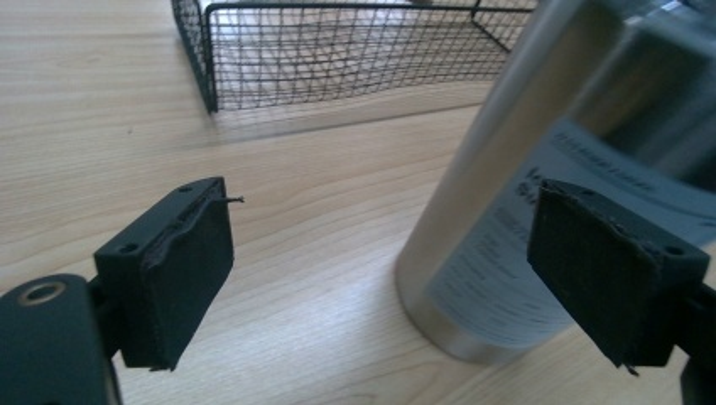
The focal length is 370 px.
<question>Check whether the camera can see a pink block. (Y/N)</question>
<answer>N</answer>
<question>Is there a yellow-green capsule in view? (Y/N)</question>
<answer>N</answer>
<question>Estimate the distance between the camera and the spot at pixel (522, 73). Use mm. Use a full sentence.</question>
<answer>In this image, the depth of the spot at pixel (522, 73) is roughly 112 millimetres.</answer>
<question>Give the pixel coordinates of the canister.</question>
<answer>(507, 211)</answer>
